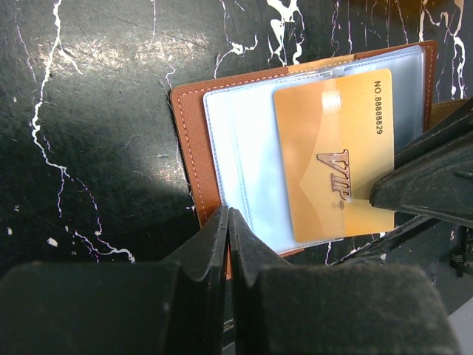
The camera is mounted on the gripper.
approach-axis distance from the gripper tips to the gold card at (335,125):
2.5 cm
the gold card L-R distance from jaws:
5.1 cm right
